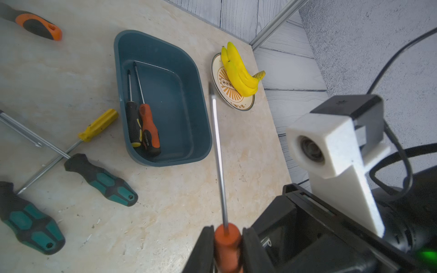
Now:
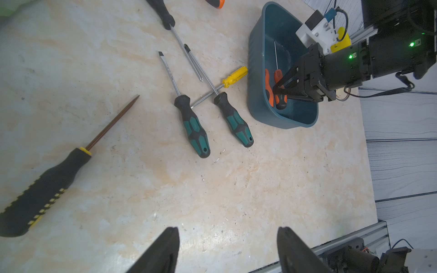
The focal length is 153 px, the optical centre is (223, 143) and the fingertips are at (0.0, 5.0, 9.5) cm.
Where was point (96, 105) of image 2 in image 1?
out of view
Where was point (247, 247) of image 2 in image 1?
out of view
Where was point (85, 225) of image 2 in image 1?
out of view
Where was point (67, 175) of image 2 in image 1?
out of view
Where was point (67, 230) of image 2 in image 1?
out of view
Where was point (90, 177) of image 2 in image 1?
out of view
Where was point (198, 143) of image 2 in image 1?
[33, 243]
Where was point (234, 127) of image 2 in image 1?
[103, 192]
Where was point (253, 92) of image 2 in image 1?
[125, 140]
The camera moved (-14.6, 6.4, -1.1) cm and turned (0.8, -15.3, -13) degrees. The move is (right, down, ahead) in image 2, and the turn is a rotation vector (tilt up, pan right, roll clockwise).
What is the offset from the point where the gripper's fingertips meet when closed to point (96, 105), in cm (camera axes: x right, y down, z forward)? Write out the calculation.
In image 1: out of view, so can't triangulate
Depth ~ 20.6 cm
Right of the camera ~ -17.1 cm
Down from the camera ~ -4.9 cm
From the fingertips = (right, down, depth) - fingertips = (-17.1, -4.9, 20.6) - (0.0, 5.0, 9.5) = (-17.1, -9.9, 11.1) cm
Is that point where the fingertips would close? no
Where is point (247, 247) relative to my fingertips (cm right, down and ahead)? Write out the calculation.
In image 1: out of view, so can't triangulate
Depth ~ 28.3 cm
Right of the camera ~ 4.4 cm
Down from the camera ~ 17.9 cm
From the fingertips = (right, down, depth) - fingertips = (4.4, 17.9, 28.3) - (0.0, 5.0, 9.5) = (4.4, 12.9, 18.8) cm
Is that point where the fingertips would close? no
